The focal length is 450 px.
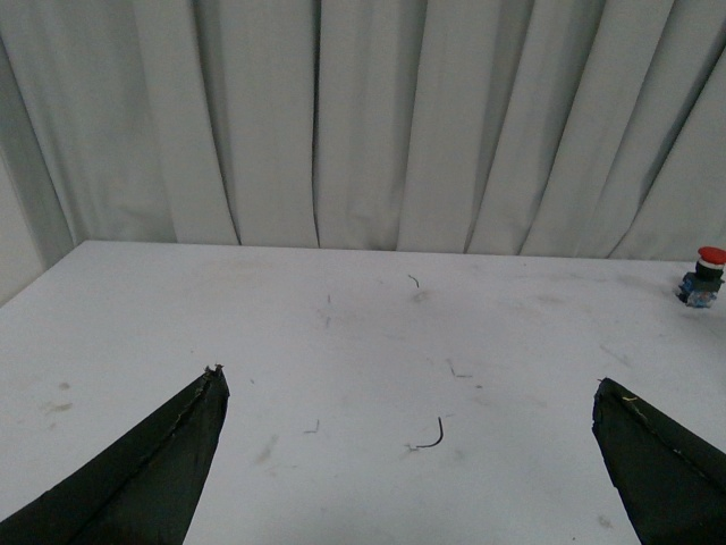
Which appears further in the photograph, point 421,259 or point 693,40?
point 421,259

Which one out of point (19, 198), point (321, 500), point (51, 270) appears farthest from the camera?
point (51, 270)

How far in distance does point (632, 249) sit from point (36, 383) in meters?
0.802

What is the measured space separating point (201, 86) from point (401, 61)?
0.802 feet

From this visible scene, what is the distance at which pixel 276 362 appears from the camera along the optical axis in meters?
0.483

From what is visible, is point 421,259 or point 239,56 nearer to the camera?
point 239,56

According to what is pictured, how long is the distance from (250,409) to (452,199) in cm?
39.4

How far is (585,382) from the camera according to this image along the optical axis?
1.560ft

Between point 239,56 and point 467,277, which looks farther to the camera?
point 467,277

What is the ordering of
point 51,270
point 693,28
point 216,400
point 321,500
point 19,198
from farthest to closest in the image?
point 51,270 > point 19,198 > point 693,28 > point 321,500 > point 216,400

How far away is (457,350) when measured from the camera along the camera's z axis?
1.683ft

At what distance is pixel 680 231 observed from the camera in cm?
67.5

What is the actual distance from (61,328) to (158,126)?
27.3 cm

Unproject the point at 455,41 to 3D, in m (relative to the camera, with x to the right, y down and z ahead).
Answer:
(0.105, -0.271, 0.514)

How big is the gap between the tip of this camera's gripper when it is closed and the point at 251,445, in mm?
330

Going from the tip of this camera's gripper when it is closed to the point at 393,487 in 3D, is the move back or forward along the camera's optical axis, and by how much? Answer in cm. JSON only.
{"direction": "forward", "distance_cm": 25.7}

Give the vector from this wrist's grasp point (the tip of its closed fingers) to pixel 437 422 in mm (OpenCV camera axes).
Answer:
(59, 112, 317)

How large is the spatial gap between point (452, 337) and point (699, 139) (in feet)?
1.369

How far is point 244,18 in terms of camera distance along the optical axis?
50.7cm

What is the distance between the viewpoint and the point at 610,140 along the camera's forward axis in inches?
22.48

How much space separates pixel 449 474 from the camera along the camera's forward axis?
37.3cm

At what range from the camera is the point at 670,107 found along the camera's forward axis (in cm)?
55.6

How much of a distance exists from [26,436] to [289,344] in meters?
0.250

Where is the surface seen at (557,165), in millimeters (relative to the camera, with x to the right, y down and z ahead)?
(259, -151, 601)

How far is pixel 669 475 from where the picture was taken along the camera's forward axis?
0.254ft

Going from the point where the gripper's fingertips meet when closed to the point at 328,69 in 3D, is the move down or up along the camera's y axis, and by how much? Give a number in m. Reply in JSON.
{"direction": "up", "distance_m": 0.271}

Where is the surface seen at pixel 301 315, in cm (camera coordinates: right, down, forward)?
(-7.7, 4.5, 56.0)
